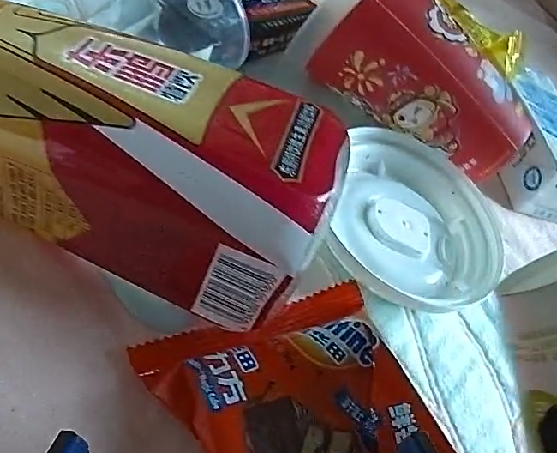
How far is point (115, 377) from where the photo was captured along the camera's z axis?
15.1cm

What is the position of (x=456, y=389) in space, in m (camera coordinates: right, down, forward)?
(0.074, 0.065, 0.201)

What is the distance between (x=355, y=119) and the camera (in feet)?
0.905

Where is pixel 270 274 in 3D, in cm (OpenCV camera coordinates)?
(-0.2, 1.3, 13.8)

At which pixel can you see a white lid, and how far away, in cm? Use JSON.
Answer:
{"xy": [413, 230], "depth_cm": 23.8}

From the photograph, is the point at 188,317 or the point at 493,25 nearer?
the point at 188,317

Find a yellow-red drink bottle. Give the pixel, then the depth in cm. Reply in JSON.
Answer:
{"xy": [104, 153], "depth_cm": 12.8}

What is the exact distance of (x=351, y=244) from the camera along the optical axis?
222 mm

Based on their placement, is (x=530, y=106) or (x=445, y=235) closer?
(x=445, y=235)

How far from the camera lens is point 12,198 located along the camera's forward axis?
0.141 metres

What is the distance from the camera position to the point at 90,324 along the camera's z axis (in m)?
0.158

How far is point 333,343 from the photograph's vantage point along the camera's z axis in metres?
0.152

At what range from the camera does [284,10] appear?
0.917 ft

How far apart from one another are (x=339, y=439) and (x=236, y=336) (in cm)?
4.3

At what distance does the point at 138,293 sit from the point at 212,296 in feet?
0.111

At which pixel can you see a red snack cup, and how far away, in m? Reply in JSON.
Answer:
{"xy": [422, 84], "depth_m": 0.234}

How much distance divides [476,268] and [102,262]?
16.4cm

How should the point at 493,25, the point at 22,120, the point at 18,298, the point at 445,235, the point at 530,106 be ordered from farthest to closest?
the point at 493,25
the point at 530,106
the point at 445,235
the point at 18,298
the point at 22,120

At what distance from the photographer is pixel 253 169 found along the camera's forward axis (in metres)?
0.133

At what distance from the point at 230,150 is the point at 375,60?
0.424 ft
